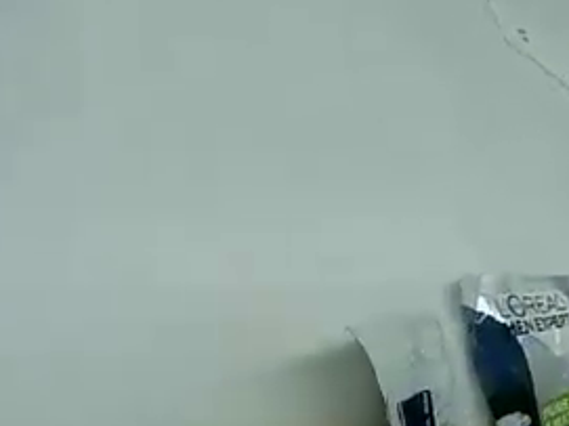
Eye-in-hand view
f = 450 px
Question: Tell me the distance from the viewpoint to the desk at (91,133). Answer in a sentence.
Answer: From the look of it, the desk at (91,133) is 11.6 centimetres from the camera.

Question: I'd like the distance from the camera to the surface at (292,200). Answer in a sentence.
Answer: The camera is separated from the surface at (292,200) by 14.4 centimetres.

Question: What distance is there between the desk at (91,133) and the surface at (99,43)? Answer in a sentence.
Answer: The 3D distance between the desk at (91,133) and the surface at (99,43) comes to 3.3 centimetres.

Question: In three-dimensional space, how far apart are the surface at (381,208) and the surface at (292,200)? Answer in a sentence.
Answer: The surface at (292,200) lies at a distance from the surface at (381,208) of about 3.9 centimetres.

Question: I'm trying to figure out if the surface at (72,372) or the surface at (324,389) is closer to the camera. Which? Answer in a sentence.
Answer: Of the surface at (72,372) and the surface at (324,389), nearest the camera position is the surface at (72,372).

